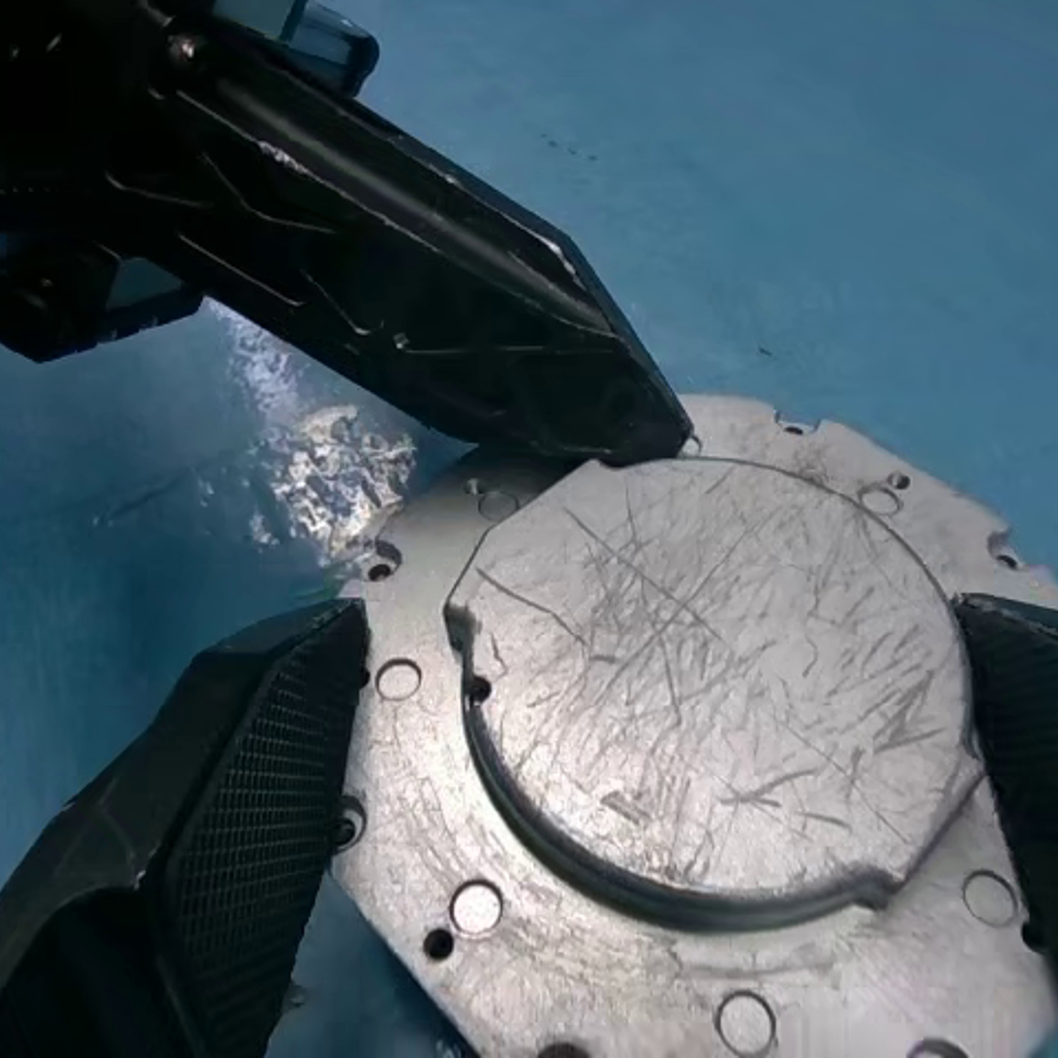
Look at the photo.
The estimated width of the silvery-grey round metal lid @ <715, 710> is 5.4 centimetres.
